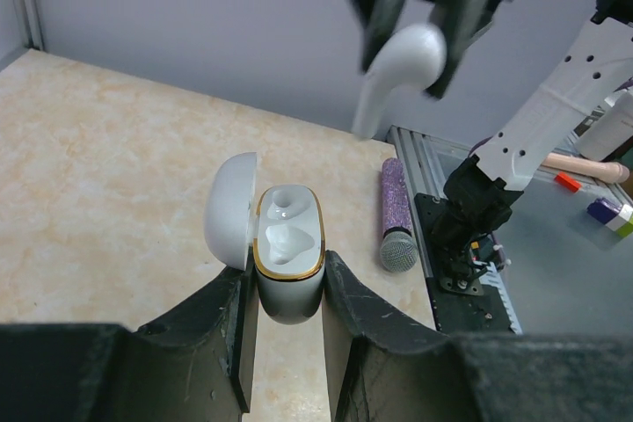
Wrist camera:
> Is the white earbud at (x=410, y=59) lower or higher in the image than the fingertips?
Higher.
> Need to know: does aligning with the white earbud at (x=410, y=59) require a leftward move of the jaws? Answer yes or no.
No.
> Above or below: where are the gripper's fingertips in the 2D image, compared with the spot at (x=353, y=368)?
Above.
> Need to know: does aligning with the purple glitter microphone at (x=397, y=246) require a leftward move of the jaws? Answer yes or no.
No.
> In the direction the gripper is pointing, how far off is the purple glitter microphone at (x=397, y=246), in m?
0.213
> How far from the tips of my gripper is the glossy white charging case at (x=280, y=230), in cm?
3.1
